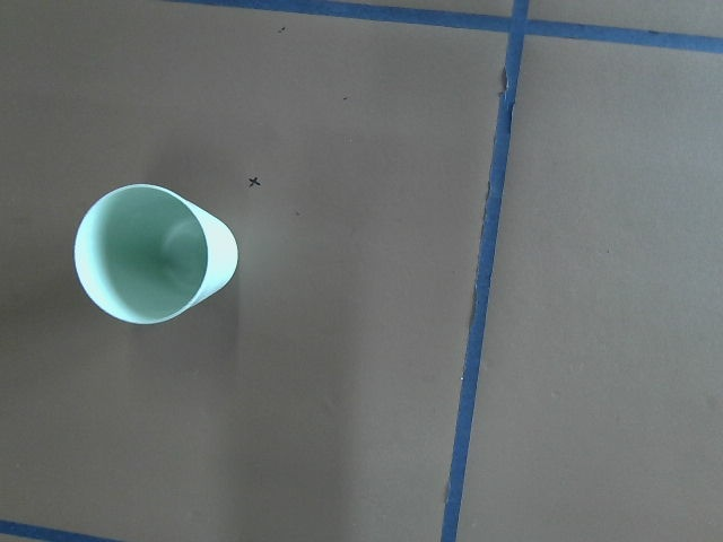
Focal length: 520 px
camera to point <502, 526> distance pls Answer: 0.356 m
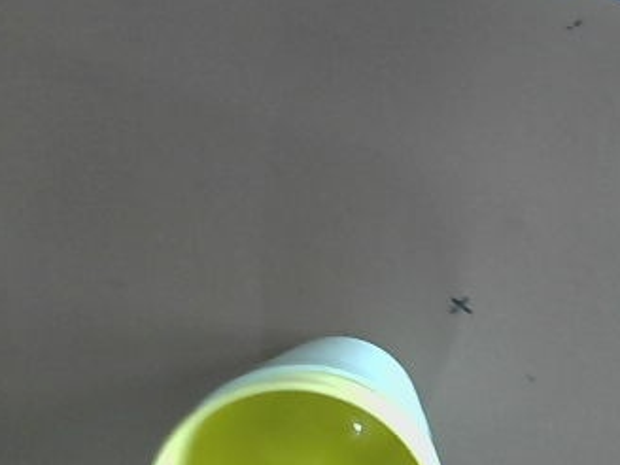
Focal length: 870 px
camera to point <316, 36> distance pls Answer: 0.308 m
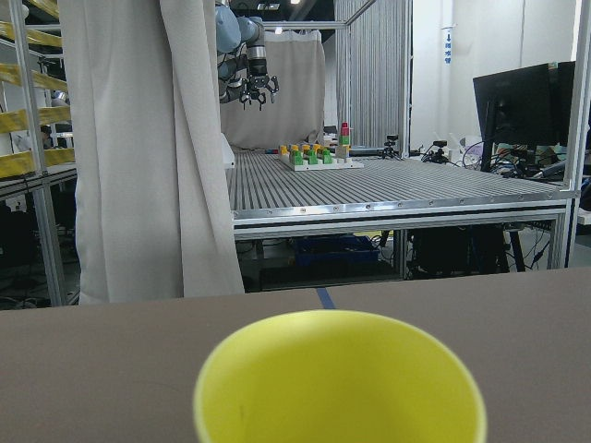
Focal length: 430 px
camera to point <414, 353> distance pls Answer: 0.154 m
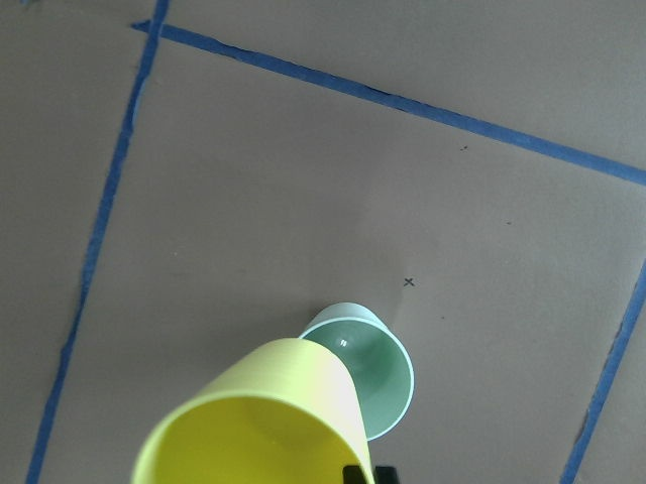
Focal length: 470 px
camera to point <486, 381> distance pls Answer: 0.355 m
